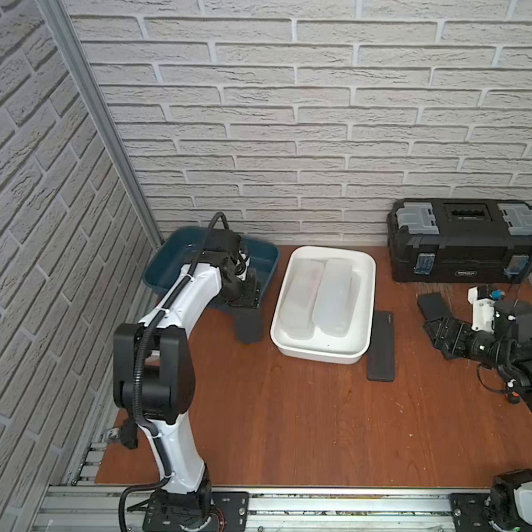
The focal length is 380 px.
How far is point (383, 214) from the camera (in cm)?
117.8
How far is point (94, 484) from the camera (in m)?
0.795
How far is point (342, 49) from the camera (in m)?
0.825
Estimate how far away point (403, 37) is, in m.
0.808
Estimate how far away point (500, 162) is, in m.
1.049
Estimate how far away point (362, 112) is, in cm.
94.0
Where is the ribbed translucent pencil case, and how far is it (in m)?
(336, 312), 0.971 m
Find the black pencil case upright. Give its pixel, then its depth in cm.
(380, 357), 95.9 cm
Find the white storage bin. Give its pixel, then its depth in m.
(352, 347), 0.980 m
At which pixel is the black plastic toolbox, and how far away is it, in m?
(430, 240), 1.012 m
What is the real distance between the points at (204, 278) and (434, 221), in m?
0.677
